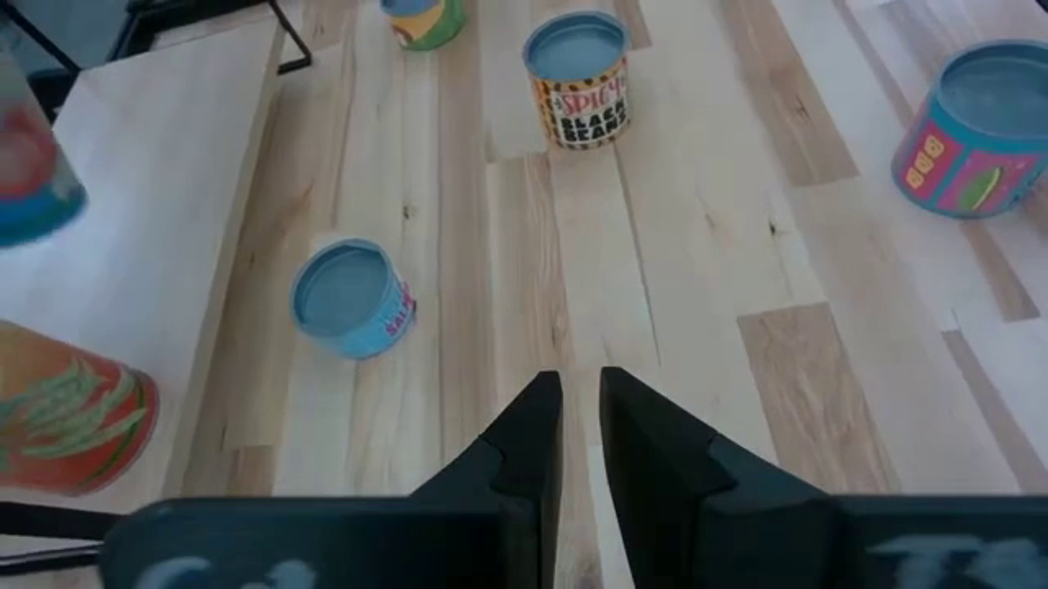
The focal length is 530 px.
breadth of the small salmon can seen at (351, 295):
60 mm.
